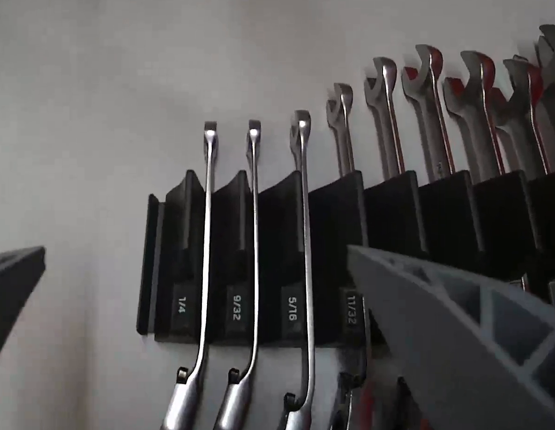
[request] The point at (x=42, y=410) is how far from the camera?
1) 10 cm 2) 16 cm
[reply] 2)
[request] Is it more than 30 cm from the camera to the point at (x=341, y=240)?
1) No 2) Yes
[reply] 1)
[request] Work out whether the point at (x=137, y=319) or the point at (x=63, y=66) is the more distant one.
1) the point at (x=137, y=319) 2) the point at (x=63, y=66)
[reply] 2)
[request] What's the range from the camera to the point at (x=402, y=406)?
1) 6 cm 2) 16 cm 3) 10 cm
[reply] 2)
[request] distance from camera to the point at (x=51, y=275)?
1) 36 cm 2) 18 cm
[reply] 2)
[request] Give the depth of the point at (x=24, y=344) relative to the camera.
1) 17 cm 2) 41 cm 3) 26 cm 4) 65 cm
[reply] 1)
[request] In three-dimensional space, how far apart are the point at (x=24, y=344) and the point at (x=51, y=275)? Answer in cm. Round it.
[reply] 3 cm.
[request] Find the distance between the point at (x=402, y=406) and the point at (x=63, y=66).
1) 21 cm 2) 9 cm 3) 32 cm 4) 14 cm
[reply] 1)
